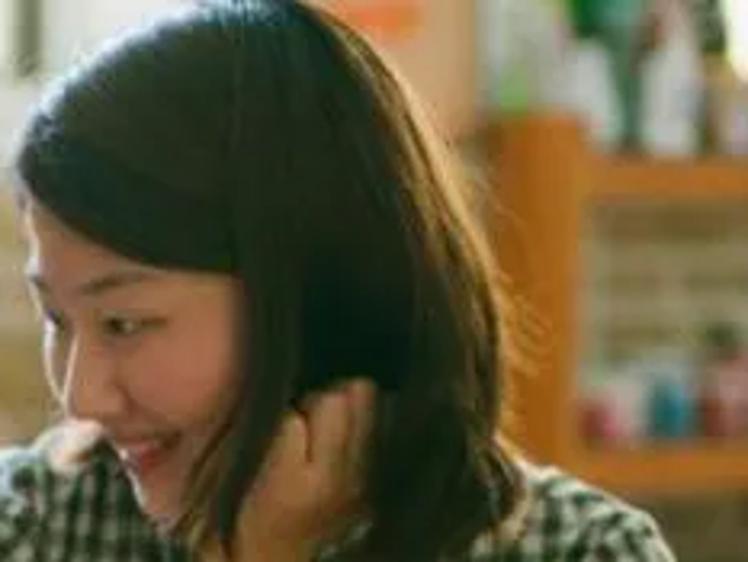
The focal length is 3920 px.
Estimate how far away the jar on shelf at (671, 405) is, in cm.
432.3
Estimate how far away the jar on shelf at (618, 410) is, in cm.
424.2
